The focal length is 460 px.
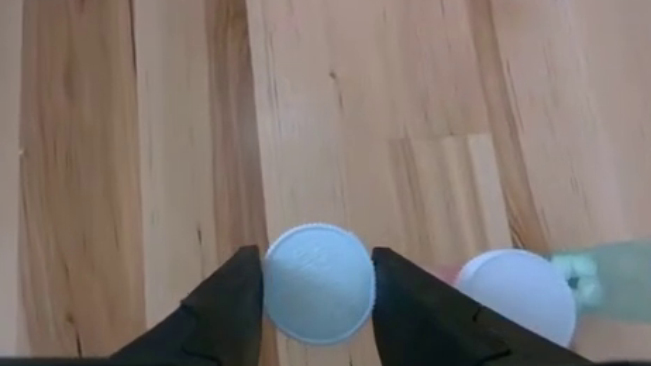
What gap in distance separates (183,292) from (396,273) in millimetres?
90

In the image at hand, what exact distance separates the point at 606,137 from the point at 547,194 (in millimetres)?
34

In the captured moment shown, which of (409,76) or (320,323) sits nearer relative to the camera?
(320,323)

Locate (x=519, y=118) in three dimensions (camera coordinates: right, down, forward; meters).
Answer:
(0.073, -0.024, 0.181)

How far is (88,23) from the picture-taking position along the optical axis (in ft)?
0.56

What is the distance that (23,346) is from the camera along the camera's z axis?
142mm

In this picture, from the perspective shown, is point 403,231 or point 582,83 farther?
point 582,83

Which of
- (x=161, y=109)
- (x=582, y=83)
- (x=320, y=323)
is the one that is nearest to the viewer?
(x=320, y=323)

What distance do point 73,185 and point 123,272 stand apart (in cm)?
3.7

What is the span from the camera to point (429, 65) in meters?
0.18

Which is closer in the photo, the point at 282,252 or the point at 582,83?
the point at 282,252

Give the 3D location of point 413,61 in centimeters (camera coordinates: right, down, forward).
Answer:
(3.4, -4.7, 18.1)

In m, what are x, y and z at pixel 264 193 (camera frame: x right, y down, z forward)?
(-0.022, 0.004, 0.163)

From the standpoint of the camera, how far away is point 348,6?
0.18 m

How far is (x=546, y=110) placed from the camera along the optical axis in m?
0.18

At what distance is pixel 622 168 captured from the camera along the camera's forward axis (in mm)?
181

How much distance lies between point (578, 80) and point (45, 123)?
0.669ft

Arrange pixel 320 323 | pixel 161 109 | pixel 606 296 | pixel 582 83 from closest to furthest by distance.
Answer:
pixel 320 323 → pixel 606 296 → pixel 161 109 → pixel 582 83

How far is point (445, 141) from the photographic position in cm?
17.6

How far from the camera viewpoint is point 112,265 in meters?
0.15

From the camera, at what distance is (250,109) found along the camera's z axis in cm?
16.9

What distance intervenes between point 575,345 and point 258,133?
13.4 centimetres

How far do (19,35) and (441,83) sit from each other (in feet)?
0.54
